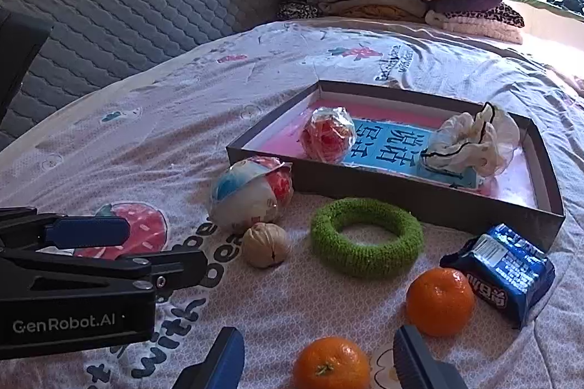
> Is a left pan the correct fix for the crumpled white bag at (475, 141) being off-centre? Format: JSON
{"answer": "no"}
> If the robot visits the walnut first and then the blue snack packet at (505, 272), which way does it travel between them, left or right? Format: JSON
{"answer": "right"}
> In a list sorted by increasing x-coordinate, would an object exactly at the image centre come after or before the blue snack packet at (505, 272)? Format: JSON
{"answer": "before"}
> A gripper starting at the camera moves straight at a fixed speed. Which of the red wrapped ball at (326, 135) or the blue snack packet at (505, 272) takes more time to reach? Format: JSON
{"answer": "the red wrapped ball"}
